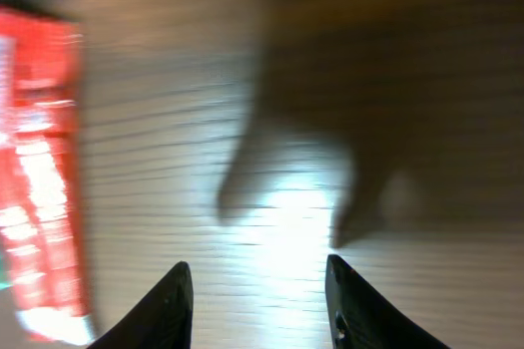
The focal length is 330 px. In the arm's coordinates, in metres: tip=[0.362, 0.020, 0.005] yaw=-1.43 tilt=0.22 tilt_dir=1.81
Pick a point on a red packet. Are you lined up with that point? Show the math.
Red packet: pixel (11, 46)
Spot straight below the gripper: (262, 250)
Error right in the image: about -0.072 m
Error up in the image: about 0.064 m
Image right, in the arm's axes = (cos(yaw), sin(yaw)) = (cos(-1.43), sin(-1.43)) = (0.140, -0.990)
Image up, in the arm's axes = (-sin(yaw), cos(yaw)) = (0.990, 0.140)
Move = error right * image right + error up * image up = -0.072 * (0.140, -0.990) + 0.064 * (0.990, 0.140) = (0.053, 0.080) m
New position = tip + move = (0.362, 0.020) + (0.053, 0.080) = (0.415, 0.100) m
Length of the move = sqrt(0.053^2 + 0.080^2) = 0.096 m
Lined up (within 0.02 m)? 0.096 >= 0.02, so no
